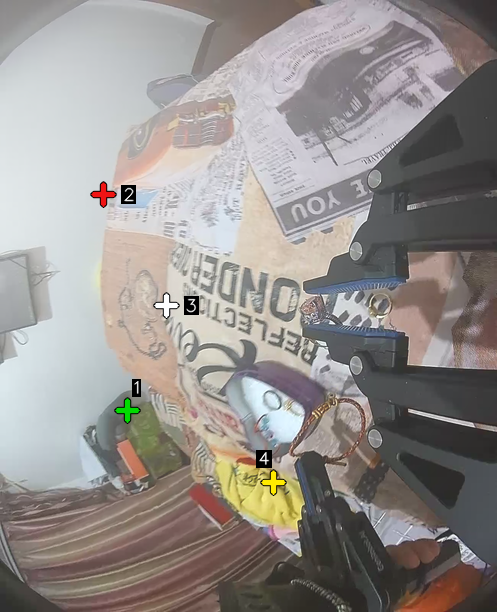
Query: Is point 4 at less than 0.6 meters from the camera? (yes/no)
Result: Yes.
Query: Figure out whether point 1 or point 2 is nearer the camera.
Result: point 2
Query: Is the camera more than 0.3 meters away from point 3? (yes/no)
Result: Yes.
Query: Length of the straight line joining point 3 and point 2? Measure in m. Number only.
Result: 1.082
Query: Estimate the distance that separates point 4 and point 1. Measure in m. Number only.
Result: 1.474
